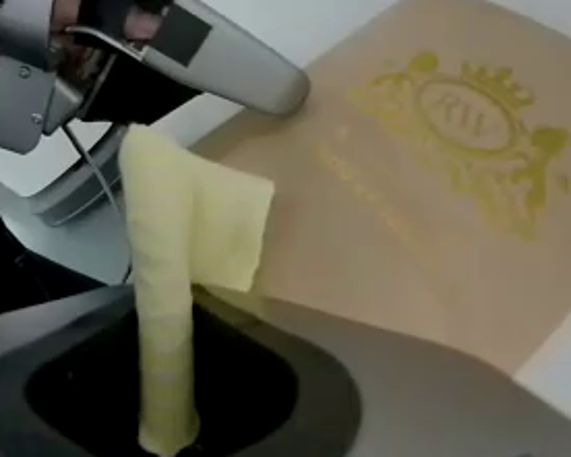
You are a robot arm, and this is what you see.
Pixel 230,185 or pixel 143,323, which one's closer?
Pixel 143,323
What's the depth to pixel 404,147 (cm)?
12.7 cm
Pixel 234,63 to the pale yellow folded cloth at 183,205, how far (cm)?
6.3 cm
